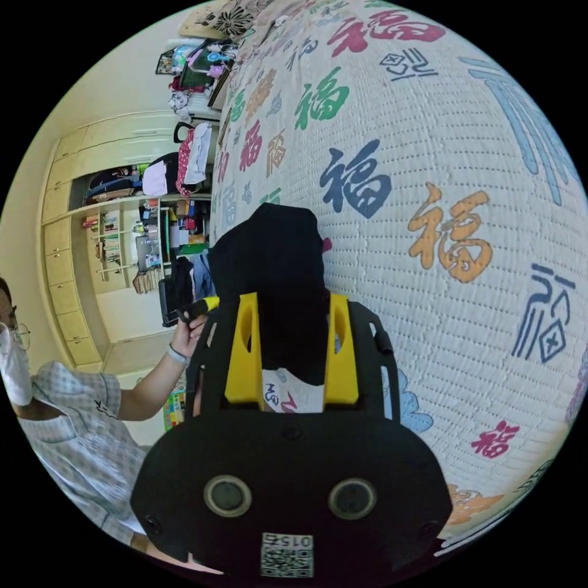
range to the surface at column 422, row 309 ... 10 centimetres
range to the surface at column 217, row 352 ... 7 centimetres
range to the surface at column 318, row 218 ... 16 centimetres
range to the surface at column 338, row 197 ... 14 centimetres
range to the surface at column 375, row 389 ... 6 centimetres
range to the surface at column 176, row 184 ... 97 centimetres
